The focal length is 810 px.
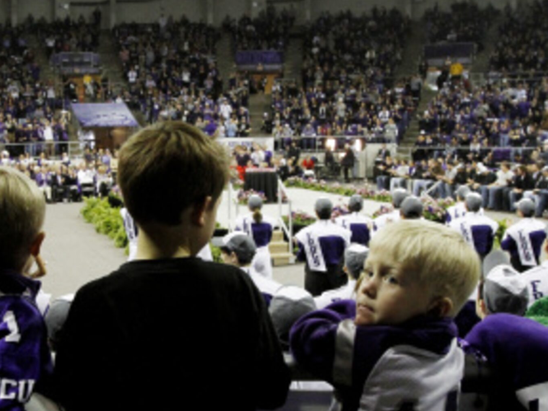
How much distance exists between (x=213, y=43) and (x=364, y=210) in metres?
25.6

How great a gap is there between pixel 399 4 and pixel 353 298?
159 feet

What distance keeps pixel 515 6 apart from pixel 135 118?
21353 mm

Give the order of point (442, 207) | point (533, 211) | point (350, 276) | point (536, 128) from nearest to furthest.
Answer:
point (350, 276) → point (533, 211) → point (442, 207) → point (536, 128)

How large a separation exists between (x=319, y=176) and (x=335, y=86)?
1015 centimetres

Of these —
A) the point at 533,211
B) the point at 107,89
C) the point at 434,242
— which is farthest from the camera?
the point at 107,89

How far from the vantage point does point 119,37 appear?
46.4 metres

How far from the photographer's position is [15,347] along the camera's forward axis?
1.88m

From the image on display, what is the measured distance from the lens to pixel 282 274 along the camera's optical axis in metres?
16.0

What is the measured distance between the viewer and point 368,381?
2.07 m

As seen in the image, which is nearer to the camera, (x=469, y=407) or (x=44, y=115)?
(x=469, y=407)

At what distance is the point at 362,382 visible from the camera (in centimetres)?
208

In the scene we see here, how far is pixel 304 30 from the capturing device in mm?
48389

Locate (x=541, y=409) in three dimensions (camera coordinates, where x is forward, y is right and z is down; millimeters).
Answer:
(2224, 712, 548)

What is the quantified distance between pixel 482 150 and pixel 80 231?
17324 mm

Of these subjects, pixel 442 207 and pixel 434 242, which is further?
pixel 442 207

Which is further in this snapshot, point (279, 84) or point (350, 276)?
point (279, 84)

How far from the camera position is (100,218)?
2120cm

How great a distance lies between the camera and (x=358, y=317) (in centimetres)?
214

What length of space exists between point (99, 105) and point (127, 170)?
40546mm

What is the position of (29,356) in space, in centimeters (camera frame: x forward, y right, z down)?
(189, -59, 37)

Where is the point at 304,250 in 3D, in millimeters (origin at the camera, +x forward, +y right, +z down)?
(12353, 452, 688)

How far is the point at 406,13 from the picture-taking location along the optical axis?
47798 mm
